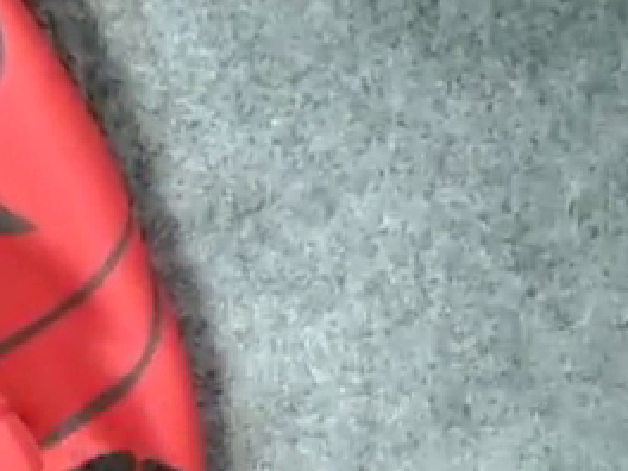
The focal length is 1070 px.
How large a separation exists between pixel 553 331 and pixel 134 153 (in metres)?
0.097

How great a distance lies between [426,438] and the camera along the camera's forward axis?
9.42 inches

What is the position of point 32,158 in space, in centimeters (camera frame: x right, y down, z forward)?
(-5.3, -1.5, 20.0)

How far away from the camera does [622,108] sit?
0.229m

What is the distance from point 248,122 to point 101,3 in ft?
0.126

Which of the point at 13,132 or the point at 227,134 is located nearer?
the point at 13,132

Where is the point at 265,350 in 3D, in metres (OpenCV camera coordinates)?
(-0.011, 0.025, 0.233)

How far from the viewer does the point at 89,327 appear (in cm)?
20.7

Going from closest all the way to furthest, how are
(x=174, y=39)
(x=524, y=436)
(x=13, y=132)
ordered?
(x=13, y=132)
(x=174, y=39)
(x=524, y=436)

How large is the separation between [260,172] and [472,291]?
5.2 centimetres

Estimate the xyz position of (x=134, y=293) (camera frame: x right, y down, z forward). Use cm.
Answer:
(-3.5, 1.1, 20.9)

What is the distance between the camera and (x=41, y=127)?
0.650ft

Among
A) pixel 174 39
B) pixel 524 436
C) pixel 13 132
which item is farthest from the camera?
pixel 524 436

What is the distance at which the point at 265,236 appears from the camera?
22.9 centimetres

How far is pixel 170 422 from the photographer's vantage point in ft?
0.703

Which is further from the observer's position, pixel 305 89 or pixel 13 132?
pixel 305 89

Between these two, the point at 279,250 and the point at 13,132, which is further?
the point at 279,250

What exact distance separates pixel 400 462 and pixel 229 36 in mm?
100

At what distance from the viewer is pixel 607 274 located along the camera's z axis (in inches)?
9.26

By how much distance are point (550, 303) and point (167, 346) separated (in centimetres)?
8.3

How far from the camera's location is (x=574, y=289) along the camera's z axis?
0.235 metres

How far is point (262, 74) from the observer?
223 millimetres
